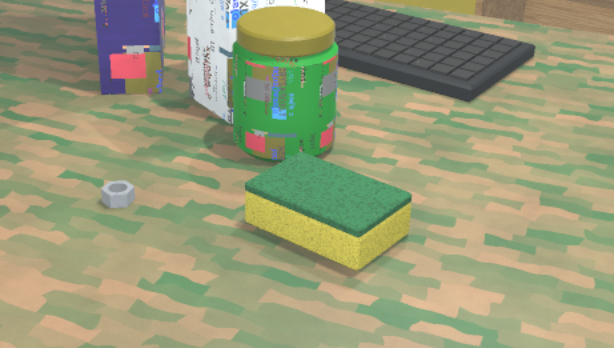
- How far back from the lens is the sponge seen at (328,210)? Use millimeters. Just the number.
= 598
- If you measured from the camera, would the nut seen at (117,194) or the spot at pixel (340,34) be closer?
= nut seen at (117,194)
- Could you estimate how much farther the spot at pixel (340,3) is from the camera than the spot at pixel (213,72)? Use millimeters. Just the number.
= 219
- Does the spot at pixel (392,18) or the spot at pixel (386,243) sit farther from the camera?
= spot at pixel (392,18)
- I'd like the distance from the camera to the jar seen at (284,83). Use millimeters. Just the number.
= 679
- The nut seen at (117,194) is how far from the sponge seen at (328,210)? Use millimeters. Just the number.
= 148
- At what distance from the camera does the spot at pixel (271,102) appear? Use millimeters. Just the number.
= 687
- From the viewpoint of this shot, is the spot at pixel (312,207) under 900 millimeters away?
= Yes.
